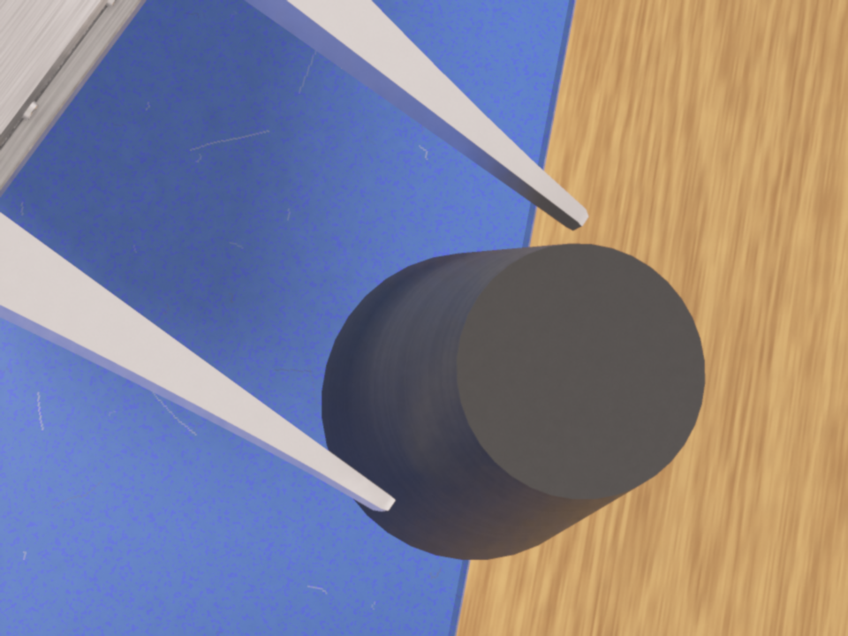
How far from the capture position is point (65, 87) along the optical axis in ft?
1.97

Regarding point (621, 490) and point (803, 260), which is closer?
point (621, 490)

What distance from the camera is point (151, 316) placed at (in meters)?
0.87

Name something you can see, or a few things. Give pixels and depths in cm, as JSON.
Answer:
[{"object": "cup", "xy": [511, 392], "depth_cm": 56.6}]

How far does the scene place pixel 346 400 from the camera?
648 mm

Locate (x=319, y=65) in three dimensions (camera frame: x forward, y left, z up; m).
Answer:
(0.909, 0.038, 0.091)

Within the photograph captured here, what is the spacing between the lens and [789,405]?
1.89 m

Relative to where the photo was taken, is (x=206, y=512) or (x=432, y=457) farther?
(x=206, y=512)

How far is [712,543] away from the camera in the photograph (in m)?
1.84

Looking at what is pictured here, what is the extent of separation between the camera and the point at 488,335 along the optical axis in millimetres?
566

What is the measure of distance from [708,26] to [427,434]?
1.47m

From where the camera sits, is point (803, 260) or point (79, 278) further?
point (803, 260)

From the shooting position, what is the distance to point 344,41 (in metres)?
0.61

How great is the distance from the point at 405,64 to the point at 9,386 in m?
0.29

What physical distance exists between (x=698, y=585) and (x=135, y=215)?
101.7 centimetres

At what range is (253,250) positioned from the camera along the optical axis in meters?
0.88

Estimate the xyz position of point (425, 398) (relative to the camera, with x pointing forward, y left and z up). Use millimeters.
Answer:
(586, 0, -19)

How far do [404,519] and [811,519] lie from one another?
1238 millimetres
